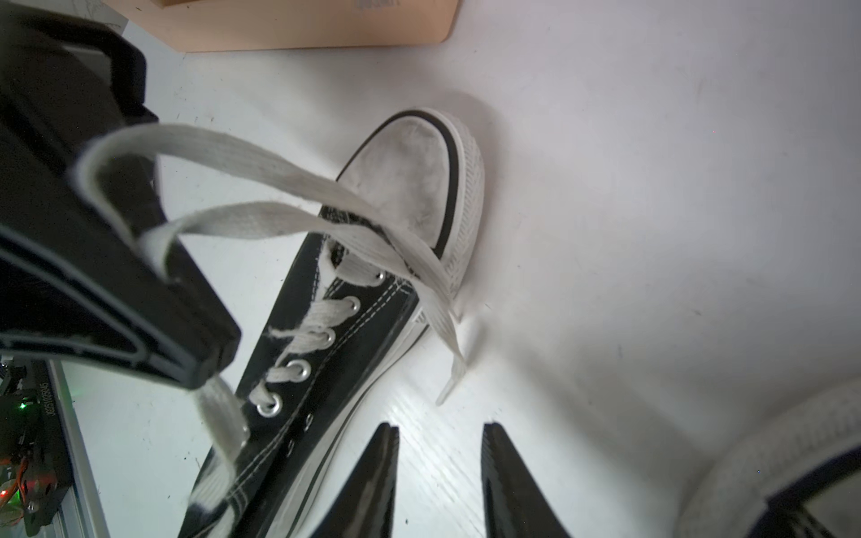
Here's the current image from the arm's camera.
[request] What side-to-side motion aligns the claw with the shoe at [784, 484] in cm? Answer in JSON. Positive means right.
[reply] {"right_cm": 9.4}
